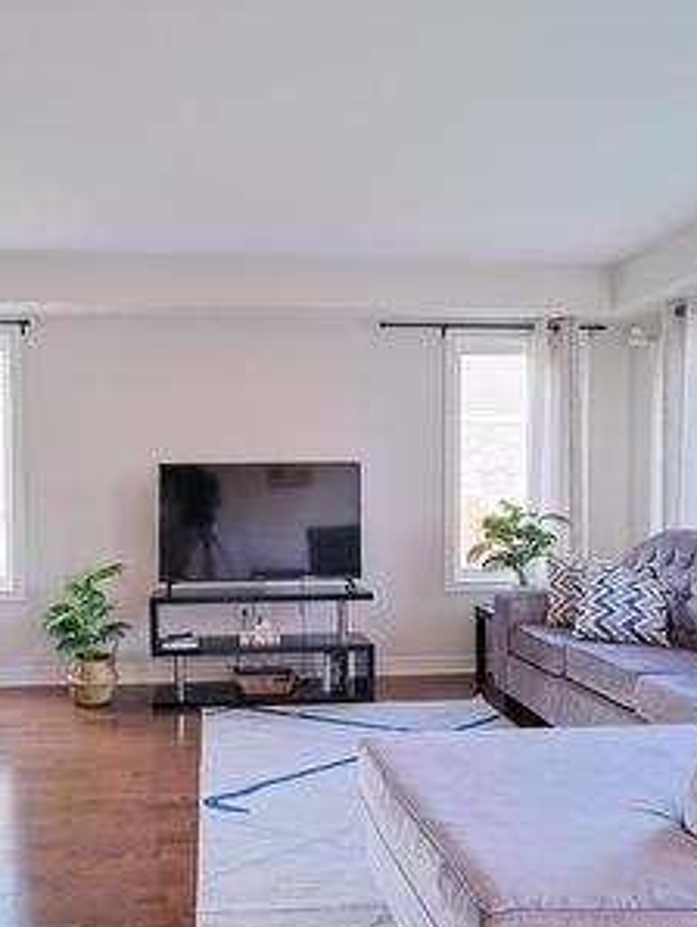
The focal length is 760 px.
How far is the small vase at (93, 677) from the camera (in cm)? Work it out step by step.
Endpoints: (93, 655), (93, 708)
Physical size ~ 30.8 cm
Size in the image = 708 - 655 = 53 px
Depth = focal length * physical size / size in the image = 760 * 30.8 / 53 = 441.7 cm
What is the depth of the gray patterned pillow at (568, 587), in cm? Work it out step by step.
Endpoints: (571, 554), (550, 624)
Physical size ~ 39.2 cm
Size in the image = sqrt((571 - 550)**2 + (624 - 554)**2) = 73 px
Depth = focal length * physical size / size in the image = 760 * 39.2 / 73 = 408.1 cm
